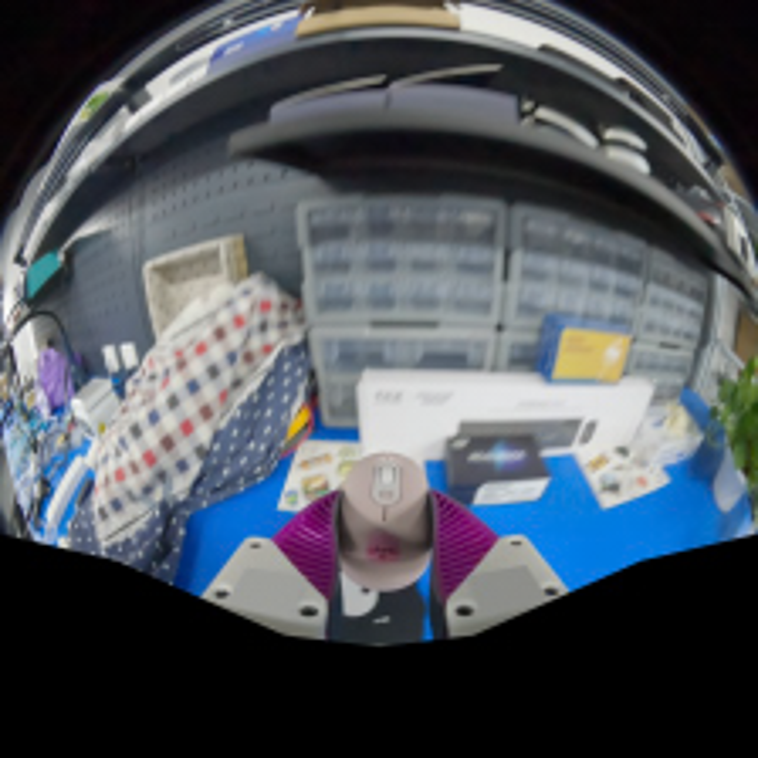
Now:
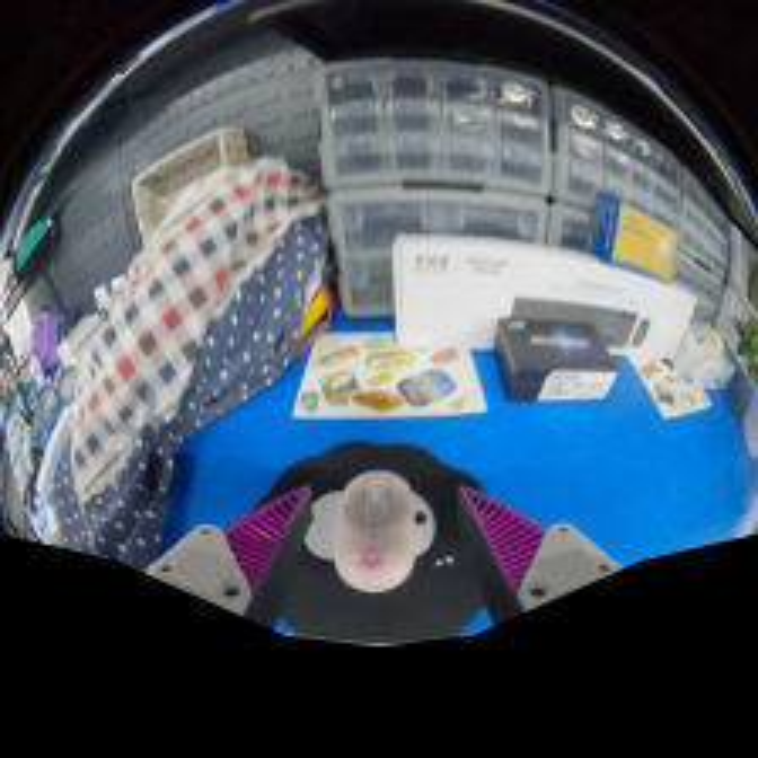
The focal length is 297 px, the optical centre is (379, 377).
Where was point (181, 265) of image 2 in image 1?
[192, 384]
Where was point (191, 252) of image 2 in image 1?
[200, 374]
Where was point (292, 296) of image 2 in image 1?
[279, 417]
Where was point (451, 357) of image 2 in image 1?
[405, 468]
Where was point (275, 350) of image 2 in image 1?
[266, 456]
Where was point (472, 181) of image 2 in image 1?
[428, 318]
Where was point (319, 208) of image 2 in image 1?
[303, 337]
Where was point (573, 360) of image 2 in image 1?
[505, 472]
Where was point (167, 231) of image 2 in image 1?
[177, 337]
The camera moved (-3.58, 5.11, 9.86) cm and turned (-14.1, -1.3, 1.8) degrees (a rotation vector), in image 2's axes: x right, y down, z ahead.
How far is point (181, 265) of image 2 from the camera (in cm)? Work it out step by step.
In image 1: (192, 384)
Lens distortion: too large to triangulate
Estimated depth ≈ 24.3 cm
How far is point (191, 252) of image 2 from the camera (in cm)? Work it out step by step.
In image 1: (200, 374)
Lens distortion: too large to triangulate
Estimated depth ≈ 24.8 cm
